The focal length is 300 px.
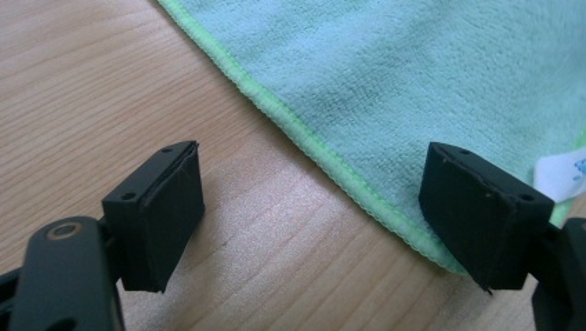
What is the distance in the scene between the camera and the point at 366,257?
0.096 metres

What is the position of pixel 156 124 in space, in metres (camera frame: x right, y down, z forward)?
(-0.053, -0.016, 0.116)

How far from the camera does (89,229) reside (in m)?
0.060

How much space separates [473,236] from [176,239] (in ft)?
0.236

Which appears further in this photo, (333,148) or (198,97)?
(198,97)

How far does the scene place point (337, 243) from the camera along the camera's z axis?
3.86 inches

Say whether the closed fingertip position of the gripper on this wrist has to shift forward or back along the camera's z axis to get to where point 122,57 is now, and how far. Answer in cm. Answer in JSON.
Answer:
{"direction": "forward", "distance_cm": 1.9}

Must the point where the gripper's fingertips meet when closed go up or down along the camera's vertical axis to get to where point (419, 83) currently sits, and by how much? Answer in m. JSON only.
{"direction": "up", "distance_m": 0.033}

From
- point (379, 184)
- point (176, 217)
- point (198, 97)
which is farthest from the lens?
point (198, 97)

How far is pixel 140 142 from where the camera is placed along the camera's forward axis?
0.370 feet

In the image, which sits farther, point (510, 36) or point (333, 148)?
point (510, 36)

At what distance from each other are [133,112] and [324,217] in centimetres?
8.5

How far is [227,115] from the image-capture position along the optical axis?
0.119 m

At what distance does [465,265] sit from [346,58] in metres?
0.079

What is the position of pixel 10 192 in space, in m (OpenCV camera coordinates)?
(-0.098, 0.009, 0.103)

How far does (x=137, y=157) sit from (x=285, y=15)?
0.084 metres

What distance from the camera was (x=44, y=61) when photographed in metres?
0.129

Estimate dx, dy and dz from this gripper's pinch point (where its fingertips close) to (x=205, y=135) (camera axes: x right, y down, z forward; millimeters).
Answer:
(-43, -13, 3)

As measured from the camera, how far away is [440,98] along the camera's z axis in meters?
0.109

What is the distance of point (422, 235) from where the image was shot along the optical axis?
8.7 centimetres

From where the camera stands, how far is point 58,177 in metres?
0.106

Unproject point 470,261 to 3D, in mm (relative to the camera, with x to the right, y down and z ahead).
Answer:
(43, 23, 73)

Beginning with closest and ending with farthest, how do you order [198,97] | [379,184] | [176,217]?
[176,217], [379,184], [198,97]

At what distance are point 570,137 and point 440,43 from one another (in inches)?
2.28

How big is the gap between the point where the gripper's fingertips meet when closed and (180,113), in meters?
0.059

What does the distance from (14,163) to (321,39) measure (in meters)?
0.125
